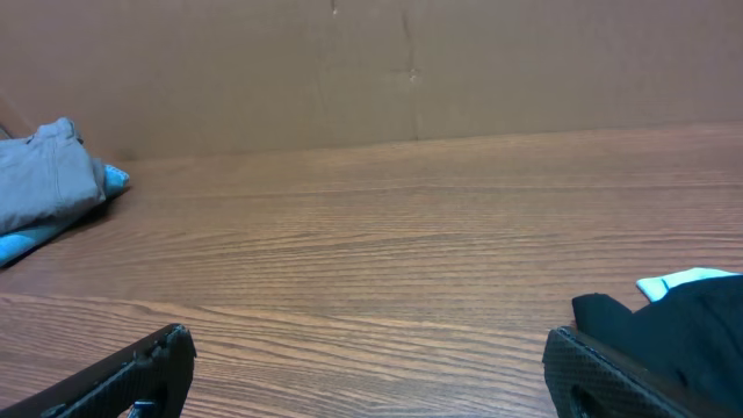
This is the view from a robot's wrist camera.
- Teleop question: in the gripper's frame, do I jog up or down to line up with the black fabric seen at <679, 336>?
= down
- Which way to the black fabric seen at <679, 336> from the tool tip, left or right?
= right
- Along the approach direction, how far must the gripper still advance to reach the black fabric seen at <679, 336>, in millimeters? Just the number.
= 119
